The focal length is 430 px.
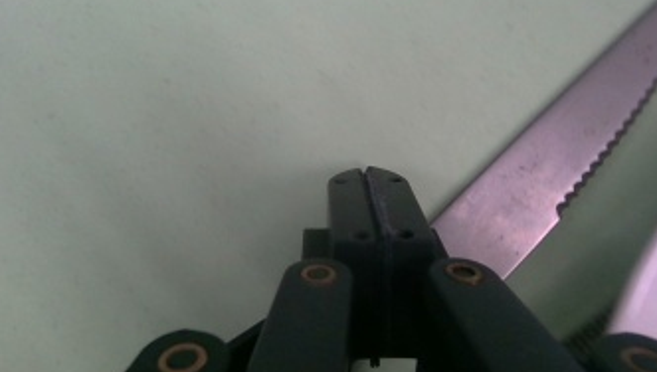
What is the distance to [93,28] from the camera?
0.120 m

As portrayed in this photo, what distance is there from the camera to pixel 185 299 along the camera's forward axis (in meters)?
0.107

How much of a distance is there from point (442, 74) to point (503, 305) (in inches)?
2.01

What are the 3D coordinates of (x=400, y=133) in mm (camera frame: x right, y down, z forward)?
(17, -12, 101)

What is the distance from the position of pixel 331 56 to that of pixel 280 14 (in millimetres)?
18

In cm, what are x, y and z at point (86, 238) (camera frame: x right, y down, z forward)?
(-6.5, 1.4, 11.4)

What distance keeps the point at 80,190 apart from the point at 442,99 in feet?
0.314

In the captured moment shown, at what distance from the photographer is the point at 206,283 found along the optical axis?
0.107 meters

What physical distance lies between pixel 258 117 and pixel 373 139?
2.7 centimetres

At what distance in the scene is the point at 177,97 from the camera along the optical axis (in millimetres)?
118

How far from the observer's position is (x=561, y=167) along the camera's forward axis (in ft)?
0.320

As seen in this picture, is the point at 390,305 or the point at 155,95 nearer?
the point at 390,305

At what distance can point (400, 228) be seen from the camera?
0.274ft

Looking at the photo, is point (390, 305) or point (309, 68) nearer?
point (390, 305)

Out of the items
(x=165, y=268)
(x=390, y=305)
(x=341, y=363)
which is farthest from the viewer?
(x=165, y=268)

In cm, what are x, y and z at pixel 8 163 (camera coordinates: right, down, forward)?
(-8.5, -0.6, 11.2)

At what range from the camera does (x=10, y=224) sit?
11.4 centimetres

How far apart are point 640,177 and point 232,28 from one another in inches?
4.18

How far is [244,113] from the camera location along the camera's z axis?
10.1 centimetres

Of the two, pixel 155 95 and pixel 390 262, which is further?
pixel 155 95

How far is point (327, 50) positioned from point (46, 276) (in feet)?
0.314

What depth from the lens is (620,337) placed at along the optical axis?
2.42 inches

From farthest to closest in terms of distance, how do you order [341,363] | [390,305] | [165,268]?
[165,268] > [390,305] > [341,363]
